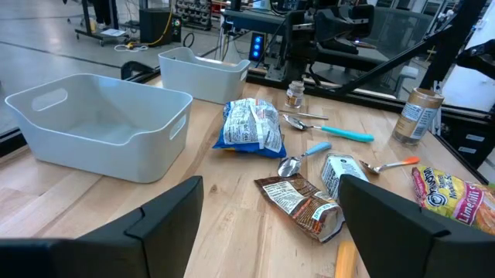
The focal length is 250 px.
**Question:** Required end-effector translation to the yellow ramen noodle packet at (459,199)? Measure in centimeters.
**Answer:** right by 25.6 centimeters, down by 12.2 centimeters, forward by 17.5 centimeters

